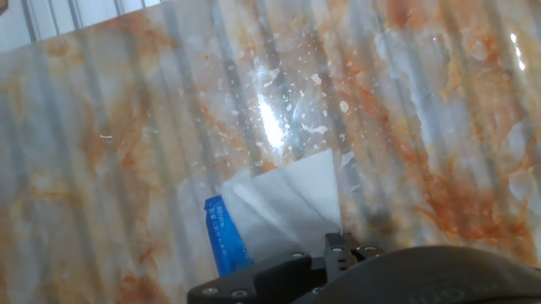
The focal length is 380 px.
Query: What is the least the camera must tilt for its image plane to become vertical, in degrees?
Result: 87°
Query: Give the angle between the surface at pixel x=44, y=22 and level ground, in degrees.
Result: 0°
